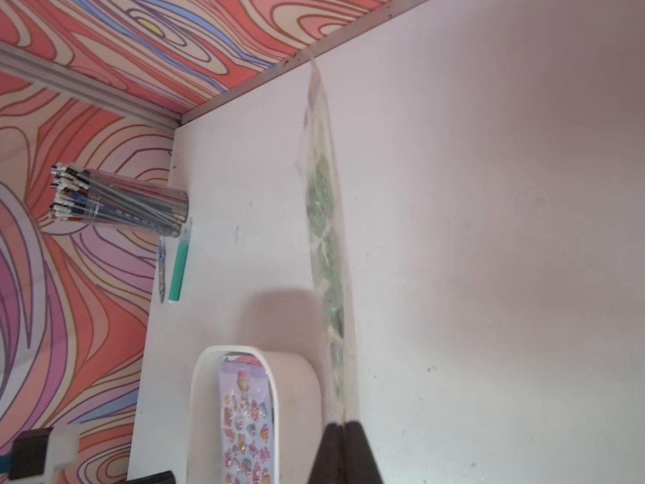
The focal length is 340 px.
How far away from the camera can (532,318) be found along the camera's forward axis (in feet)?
0.706

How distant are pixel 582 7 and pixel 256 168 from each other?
1.265 ft

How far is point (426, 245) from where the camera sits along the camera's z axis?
0.279 meters

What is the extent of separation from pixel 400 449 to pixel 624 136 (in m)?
0.257

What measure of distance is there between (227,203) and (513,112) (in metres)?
0.413

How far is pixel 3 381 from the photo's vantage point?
615 mm

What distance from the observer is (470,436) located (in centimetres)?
23.1

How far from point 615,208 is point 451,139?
125 mm

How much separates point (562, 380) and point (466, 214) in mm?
120

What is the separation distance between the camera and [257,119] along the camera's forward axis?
1.675 feet

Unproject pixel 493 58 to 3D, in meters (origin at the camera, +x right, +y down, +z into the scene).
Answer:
(0.136, -0.135, 0.262)

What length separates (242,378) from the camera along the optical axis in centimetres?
36.8

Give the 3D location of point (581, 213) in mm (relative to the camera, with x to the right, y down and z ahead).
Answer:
(163, -17, 204)

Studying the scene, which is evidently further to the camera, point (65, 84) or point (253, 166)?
point (65, 84)

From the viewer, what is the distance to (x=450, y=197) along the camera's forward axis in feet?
0.886

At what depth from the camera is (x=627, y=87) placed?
7.74 inches

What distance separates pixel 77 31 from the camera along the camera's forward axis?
0.533 m

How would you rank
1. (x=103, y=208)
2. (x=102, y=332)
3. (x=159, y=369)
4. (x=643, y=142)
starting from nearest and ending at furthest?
(x=643, y=142) < (x=103, y=208) < (x=159, y=369) < (x=102, y=332)

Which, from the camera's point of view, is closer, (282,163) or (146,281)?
(282,163)

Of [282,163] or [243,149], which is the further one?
[243,149]

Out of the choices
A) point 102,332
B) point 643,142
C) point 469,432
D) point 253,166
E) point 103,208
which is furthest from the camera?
point 102,332

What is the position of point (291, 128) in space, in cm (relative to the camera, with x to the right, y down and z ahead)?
(-3.9, -13.6, 44.6)

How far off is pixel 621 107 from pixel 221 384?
1.397 ft
